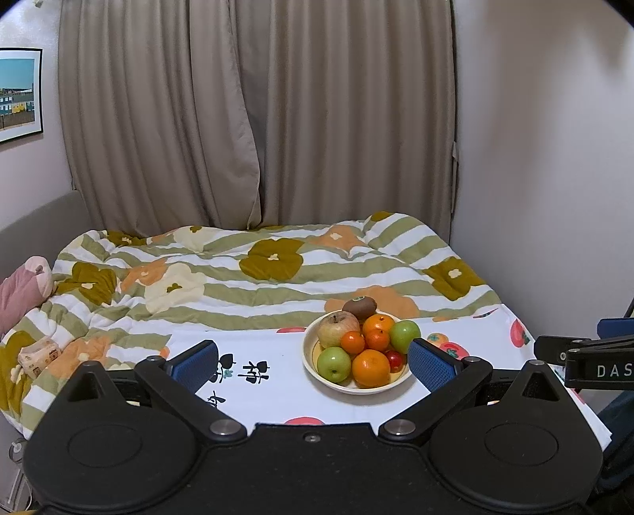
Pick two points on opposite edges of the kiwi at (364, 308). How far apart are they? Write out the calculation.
Physical size ≈ 4.9 cm
Endpoints: (350, 300), (373, 314)
Size in the image = √((373 - 350)² + (314 - 300)²) = 27 px
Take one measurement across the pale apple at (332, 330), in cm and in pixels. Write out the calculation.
Physical size ≈ 7.2 cm
Endpoints: (318, 340), (355, 316)
Size in the image = √((355 - 318)² + (340 - 316)²) = 44 px
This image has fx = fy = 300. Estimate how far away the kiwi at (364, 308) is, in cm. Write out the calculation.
Distance = focal length × physical size / size in the image = 300 × 4.9 / 27 = 54.4 cm
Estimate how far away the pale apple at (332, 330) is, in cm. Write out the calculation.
Distance = focal length × physical size / size in the image = 300 × 7.2 / 44 = 49.1 cm
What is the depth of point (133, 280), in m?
1.065
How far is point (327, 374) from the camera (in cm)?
41.8
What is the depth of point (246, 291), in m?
1.005
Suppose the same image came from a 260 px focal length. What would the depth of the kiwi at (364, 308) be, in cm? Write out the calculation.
Distance = focal length × physical size / size in the image = 260 × 4.9 / 27 = 47.2 cm
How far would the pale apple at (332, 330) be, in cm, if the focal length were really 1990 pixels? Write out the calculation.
Distance = focal length × physical size / size in the image = 1990 × 7.2 / 44 = 325.6 cm
